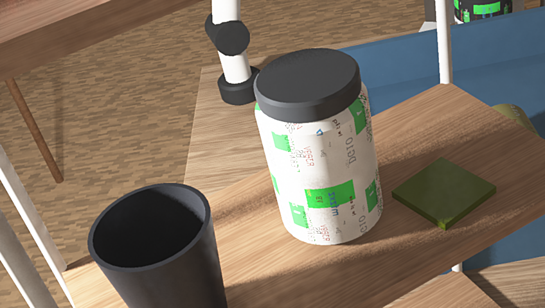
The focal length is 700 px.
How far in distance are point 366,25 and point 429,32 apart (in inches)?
71.69

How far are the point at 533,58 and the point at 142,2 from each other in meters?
0.893

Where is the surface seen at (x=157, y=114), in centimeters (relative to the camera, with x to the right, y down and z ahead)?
(-42.4, -14.6, 258.9)

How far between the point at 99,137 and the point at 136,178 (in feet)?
1.099

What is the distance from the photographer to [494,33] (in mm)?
1027

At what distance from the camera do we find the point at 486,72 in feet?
3.422

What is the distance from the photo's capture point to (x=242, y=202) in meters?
0.530

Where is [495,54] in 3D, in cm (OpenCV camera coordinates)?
(33.4, -15.0, 104.9)

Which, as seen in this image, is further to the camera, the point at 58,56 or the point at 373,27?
the point at 373,27

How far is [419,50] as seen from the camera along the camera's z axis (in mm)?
1037

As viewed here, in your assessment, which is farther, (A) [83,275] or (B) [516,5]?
(B) [516,5]

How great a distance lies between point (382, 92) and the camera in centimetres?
105.5

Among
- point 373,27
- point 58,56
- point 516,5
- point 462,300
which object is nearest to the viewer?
point 58,56

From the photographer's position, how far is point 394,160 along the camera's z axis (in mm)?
534

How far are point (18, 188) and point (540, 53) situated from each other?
841 millimetres

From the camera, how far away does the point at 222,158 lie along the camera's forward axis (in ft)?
3.310

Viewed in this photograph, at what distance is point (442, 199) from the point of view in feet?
1.579
